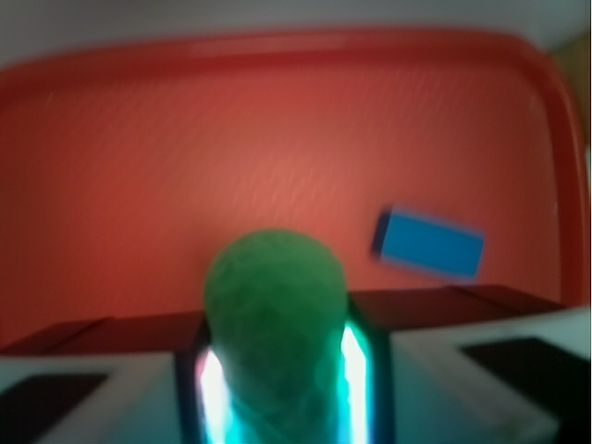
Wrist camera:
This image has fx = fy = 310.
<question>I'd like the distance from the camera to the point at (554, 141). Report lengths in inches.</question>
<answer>7.4 in</answer>
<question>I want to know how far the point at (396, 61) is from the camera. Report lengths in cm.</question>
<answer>18.3 cm</answer>
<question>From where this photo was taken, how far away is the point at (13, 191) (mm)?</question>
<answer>171 mm</answer>
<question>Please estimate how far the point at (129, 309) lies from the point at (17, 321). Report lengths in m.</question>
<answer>0.074 m</answer>
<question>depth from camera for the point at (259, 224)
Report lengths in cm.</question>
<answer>18.2 cm</answer>
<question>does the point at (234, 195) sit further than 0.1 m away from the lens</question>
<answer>Yes</answer>
